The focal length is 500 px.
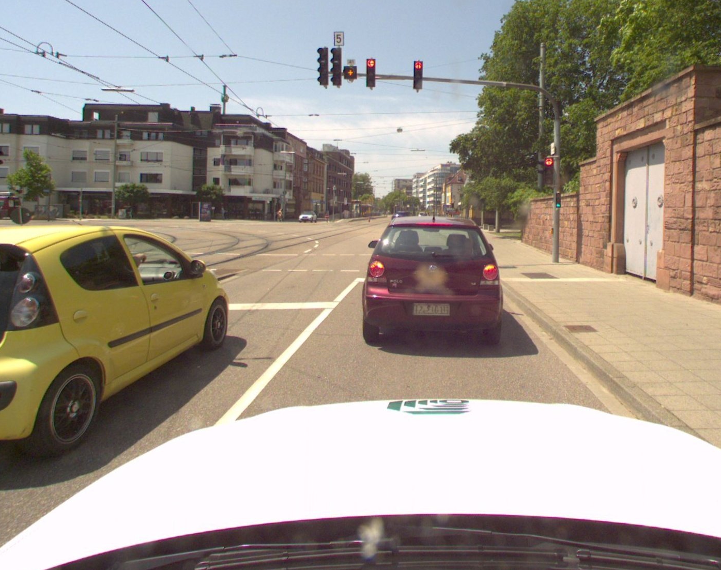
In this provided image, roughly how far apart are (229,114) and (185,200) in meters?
14.0

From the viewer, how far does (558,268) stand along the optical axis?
1269 centimetres

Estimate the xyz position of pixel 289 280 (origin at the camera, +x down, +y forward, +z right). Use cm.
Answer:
(-13, 1113, -146)

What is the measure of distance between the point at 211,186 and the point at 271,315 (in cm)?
6489

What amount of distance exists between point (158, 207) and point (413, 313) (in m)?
73.5

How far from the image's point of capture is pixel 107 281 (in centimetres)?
439

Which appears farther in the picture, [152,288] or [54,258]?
[152,288]

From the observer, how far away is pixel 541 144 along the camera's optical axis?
22077mm

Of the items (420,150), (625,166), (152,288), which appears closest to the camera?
(152,288)

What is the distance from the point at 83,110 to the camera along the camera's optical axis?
2792 inches

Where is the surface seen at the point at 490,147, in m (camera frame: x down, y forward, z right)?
(-7.18, 25.31, 6.95)

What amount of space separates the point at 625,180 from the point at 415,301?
8431 mm

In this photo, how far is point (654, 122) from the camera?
352 inches

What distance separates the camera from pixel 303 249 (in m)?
20.2

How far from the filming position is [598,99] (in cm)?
2135

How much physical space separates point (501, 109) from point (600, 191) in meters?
12.1

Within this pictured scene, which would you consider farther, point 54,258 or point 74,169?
point 74,169

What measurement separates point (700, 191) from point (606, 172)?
4.30 meters

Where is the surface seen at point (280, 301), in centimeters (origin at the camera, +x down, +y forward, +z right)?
(23, 880, -130)

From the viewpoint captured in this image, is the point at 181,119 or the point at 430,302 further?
the point at 181,119

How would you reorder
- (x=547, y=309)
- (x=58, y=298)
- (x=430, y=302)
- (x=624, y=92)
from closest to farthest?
(x=58, y=298) < (x=430, y=302) < (x=547, y=309) < (x=624, y=92)

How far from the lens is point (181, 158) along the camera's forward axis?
7034 centimetres

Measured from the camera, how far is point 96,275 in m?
4.28
